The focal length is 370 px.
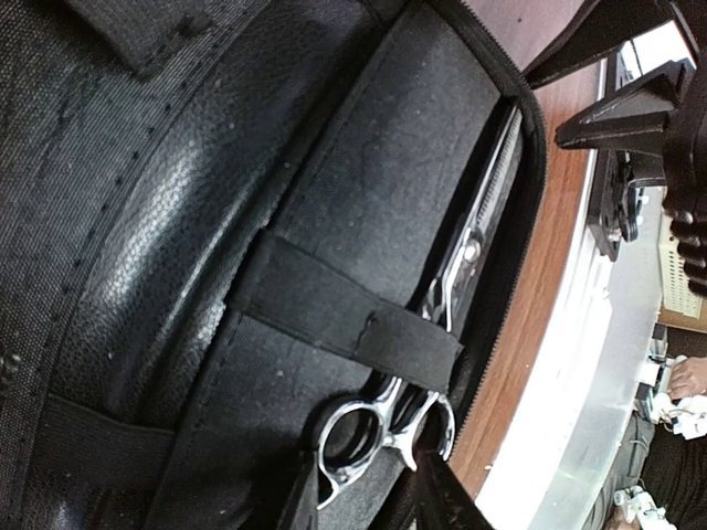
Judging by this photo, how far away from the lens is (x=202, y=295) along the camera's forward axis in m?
0.07

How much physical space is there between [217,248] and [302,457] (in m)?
0.06

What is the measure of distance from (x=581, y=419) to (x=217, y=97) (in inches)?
13.81

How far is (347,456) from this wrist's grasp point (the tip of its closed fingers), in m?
0.009

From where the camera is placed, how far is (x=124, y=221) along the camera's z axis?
0.184 ft

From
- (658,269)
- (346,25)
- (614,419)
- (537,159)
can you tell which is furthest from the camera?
(658,269)

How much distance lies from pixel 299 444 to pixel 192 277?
53 mm

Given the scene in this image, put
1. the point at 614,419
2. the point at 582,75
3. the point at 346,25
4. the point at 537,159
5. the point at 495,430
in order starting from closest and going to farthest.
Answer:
the point at 346,25
the point at 537,159
the point at 495,430
the point at 582,75
the point at 614,419

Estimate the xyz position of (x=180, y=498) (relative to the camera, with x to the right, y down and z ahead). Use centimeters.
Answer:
(-4.4, 5.4, 7.2)

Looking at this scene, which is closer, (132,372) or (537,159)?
(132,372)

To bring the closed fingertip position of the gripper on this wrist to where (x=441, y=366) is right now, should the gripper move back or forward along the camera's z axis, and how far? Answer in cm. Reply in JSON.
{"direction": "forward", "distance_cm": 1.8}

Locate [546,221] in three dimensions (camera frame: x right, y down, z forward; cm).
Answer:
(9.6, -2.9, 17.8)

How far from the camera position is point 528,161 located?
14.0 cm

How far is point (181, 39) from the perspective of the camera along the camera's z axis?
0.167ft

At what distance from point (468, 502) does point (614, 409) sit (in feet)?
1.52

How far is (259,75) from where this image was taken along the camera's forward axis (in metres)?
0.07

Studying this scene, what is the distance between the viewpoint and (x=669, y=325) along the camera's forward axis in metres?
0.59

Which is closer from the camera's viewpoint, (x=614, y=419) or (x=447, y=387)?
(x=447, y=387)

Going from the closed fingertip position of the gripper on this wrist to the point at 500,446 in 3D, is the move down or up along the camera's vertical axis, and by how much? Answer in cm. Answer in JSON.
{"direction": "down", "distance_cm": 4.2}

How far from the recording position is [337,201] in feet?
0.29

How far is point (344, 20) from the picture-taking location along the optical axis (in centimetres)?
8.0

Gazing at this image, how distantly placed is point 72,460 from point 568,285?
0.24 meters

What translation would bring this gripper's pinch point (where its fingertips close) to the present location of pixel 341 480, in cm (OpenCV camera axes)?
(-0.7, 0.6, 0.3)

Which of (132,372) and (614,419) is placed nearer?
(132,372)

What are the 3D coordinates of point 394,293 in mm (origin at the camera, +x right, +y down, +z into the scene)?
(9, 5, 105)

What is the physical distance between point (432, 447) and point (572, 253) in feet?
0.52

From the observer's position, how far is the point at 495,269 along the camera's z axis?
0.13 metres
